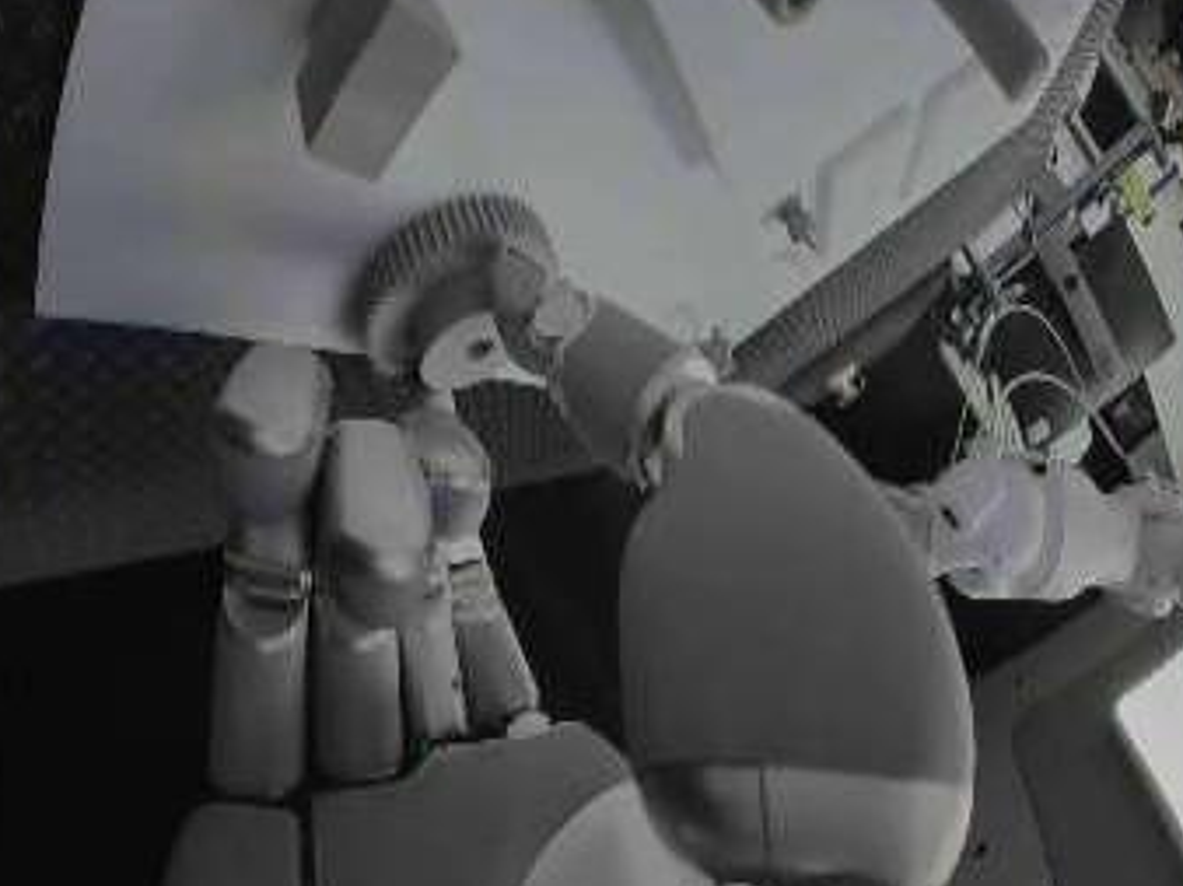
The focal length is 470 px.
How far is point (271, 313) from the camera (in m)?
0.110
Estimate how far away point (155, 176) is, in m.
0.064
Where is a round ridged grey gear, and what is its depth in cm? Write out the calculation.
Pixel: (460, 232)
Edge pixels: (359, 328), (533, 210)
Size in pixels = sqrt((533 - 359)^2 + (328 - 210)^2) = 210 px
Real size ≈ 5.2 cm
Depth = focal length * real size / size in pixels = 470 * 5.2 / 210 = 11.6 cm
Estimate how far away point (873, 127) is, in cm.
16.0
